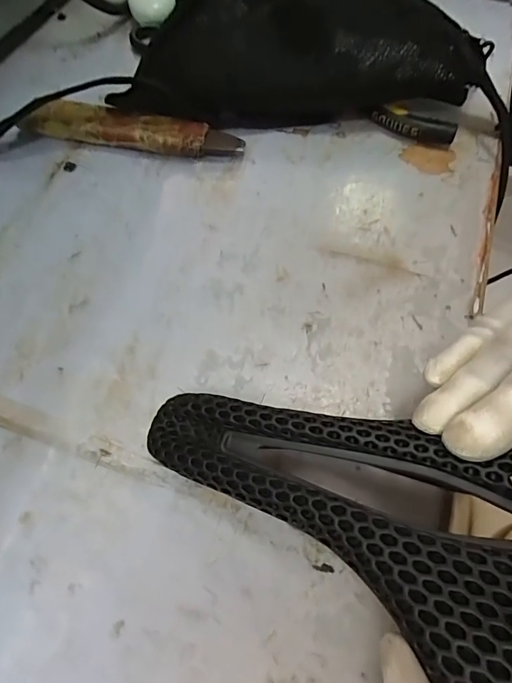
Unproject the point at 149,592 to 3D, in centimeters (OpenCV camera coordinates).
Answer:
(-5.2, 12.2, 20.6)

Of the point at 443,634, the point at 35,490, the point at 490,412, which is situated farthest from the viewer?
the point at 35,490

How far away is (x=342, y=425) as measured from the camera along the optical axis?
0.197 m

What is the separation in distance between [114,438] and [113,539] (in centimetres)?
5.2

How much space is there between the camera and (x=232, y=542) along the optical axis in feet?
0.709

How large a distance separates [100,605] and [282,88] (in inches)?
14.35

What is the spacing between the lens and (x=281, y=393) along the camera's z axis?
0.828 ft

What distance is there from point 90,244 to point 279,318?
0.149 meters

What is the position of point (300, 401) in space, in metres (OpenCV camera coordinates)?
(0.026, 0.035, 0.250)

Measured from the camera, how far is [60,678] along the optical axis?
190 mm

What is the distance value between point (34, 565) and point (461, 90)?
1.476 feet

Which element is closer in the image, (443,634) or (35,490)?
(443,634)

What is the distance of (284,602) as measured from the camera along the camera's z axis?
8.02 inches

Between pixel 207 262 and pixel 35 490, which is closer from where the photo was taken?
pixel 35 490

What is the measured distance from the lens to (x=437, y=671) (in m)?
0.139

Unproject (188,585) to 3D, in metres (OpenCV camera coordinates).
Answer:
(-0.033, 0.118, 0.207)

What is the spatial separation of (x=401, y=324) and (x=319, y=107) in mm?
199

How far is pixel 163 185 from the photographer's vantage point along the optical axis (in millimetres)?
330

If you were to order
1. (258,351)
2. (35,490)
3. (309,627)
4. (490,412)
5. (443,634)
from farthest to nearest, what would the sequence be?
(258,351) > (35,490) > (309,627) > (490,412) > (443,634)

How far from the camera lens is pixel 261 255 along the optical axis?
0.991 feet

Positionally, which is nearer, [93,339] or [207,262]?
[93,339]

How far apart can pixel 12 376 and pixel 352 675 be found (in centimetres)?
23.9

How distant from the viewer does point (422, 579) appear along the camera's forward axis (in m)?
0.150
